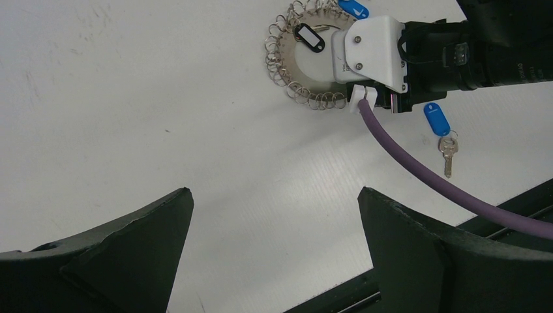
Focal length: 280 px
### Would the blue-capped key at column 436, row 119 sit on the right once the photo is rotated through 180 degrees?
no

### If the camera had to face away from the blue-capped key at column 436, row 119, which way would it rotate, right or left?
left

